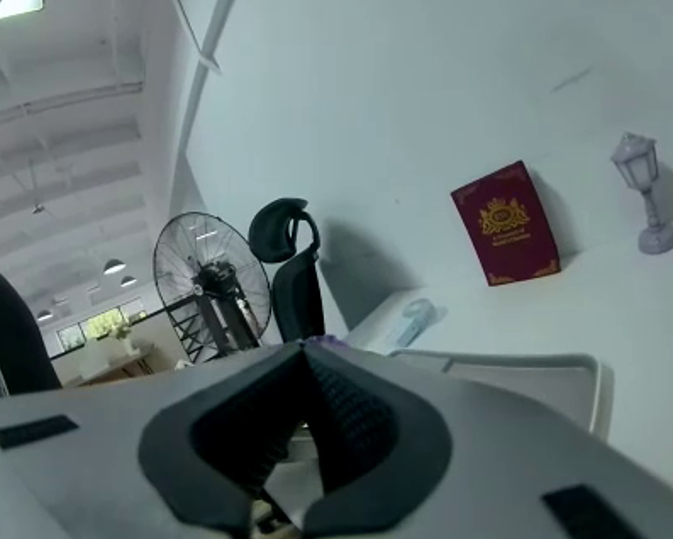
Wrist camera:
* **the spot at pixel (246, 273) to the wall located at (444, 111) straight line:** 116.3 centimeters.
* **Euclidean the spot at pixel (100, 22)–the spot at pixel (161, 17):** 74.2 centimeters.
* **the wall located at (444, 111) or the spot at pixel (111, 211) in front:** The wall located at (444, 111).
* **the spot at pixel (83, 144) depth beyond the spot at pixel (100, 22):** 114.1 centimeters.
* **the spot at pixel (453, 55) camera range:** 38.1 centimeters.
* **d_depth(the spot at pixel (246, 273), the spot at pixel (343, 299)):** 28.9 centimeters.
